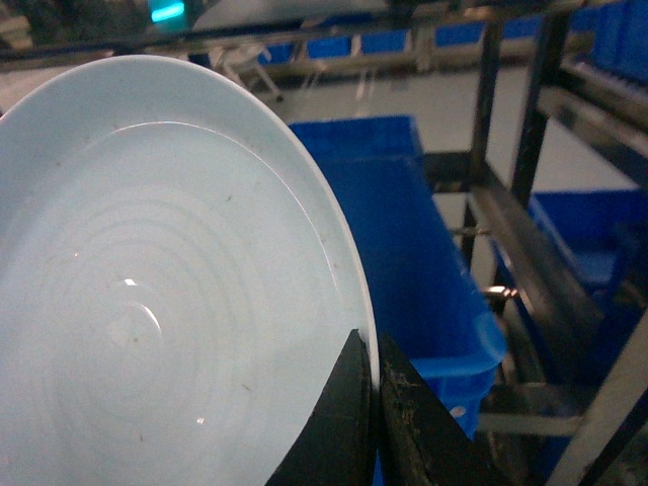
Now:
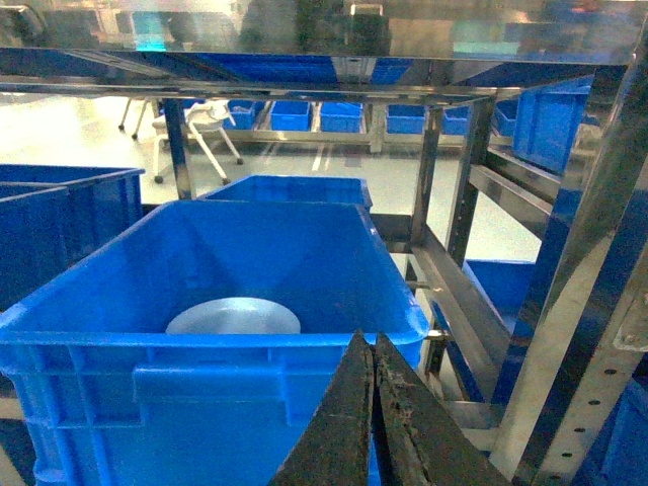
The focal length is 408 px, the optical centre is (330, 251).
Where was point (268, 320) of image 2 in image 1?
hidden
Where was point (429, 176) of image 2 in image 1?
[489, 104]
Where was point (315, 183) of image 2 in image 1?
[359, 127]
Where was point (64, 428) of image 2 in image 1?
hidden
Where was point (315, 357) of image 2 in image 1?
hidden
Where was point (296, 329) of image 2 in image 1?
hidden
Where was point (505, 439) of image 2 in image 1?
[590, 426]
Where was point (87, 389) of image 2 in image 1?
hidden
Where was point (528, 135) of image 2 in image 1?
[614, 38]
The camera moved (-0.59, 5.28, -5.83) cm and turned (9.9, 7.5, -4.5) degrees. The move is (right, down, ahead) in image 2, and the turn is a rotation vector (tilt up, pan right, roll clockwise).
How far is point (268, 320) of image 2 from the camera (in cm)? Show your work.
Match in image 1: hidden, so can't triangulate
Estimated depth: about 62.8 cm
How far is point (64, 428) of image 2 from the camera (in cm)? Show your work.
Match in image 1: hidden, so can't triangulate
Estimated depth: about 31.1 cm
